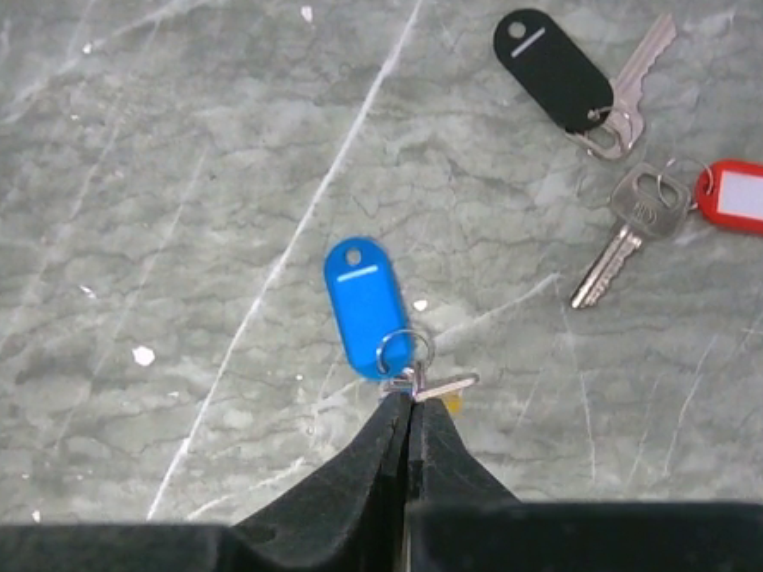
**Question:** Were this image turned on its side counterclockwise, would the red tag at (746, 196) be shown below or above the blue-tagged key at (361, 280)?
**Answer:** above

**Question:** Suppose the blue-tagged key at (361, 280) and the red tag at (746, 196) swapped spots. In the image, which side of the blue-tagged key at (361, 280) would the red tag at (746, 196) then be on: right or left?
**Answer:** left

